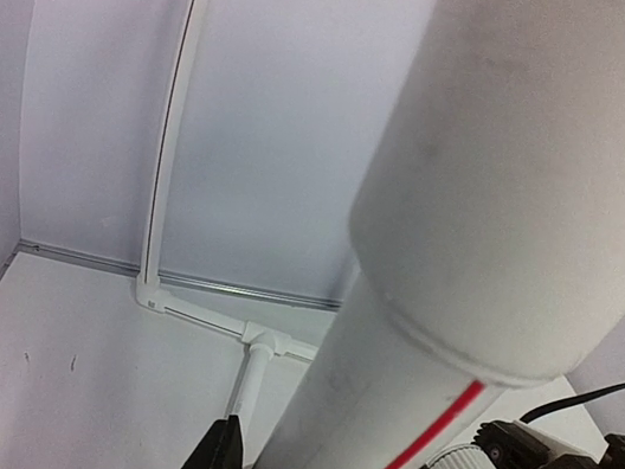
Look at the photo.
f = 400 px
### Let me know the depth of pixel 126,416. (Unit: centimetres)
The camera is separated from pixel 126,416 by 40.0 cm.

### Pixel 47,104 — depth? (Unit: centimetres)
From the viewpoint of this photo, pixel 47,104 is 47.0 cm away.

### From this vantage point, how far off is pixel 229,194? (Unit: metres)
The estimated depth of pixel 229,194 from the camera is 0.597 m.

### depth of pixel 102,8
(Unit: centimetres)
In this image, the depth of pixel 102,8 is roughly 42.1 cm.

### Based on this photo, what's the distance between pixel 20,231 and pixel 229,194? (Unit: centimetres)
The Euclidean distance from pixel 20,231 to pixel 229,194 measures 36.8 cm.

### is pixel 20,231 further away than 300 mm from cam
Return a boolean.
True

